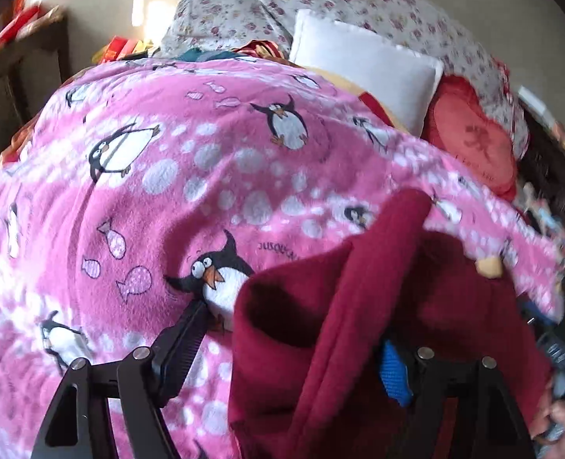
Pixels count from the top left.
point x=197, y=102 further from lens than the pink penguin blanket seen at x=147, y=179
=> yes
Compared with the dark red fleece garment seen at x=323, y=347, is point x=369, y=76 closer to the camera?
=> no
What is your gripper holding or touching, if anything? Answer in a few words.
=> A dark red fleece garment
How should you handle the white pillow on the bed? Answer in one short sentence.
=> Grip it gently by an edge or corner and lift it without dragging it.
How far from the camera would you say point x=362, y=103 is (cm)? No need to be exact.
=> around 28 cm
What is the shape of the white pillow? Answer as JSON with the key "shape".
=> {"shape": "rectangular"}
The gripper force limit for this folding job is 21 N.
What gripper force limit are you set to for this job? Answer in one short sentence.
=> The gripper force limit is 21 N.
